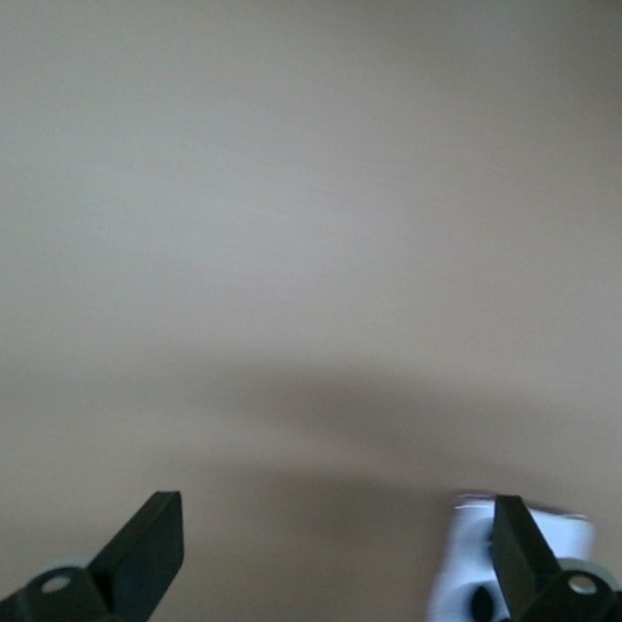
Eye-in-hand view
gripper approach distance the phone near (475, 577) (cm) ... 15
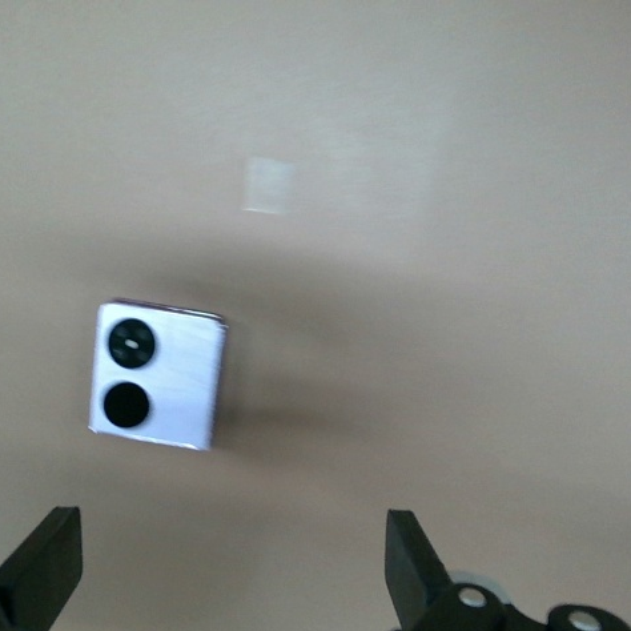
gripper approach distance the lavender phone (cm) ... 15
